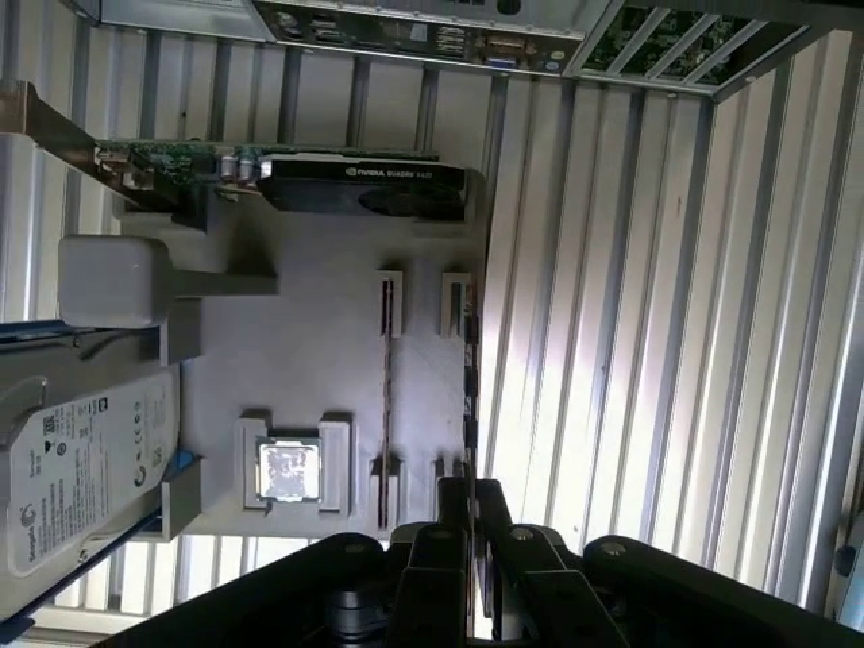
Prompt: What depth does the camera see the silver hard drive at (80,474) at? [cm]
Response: 22.1 cm

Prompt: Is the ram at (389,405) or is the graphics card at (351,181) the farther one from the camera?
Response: The ram

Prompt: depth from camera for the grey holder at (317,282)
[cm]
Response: 29.9 cm

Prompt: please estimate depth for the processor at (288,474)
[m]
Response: 0.297 m

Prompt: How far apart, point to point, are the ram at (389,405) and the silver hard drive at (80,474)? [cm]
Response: 15.0 cm

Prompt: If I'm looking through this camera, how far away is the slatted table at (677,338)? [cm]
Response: 31.0 cm

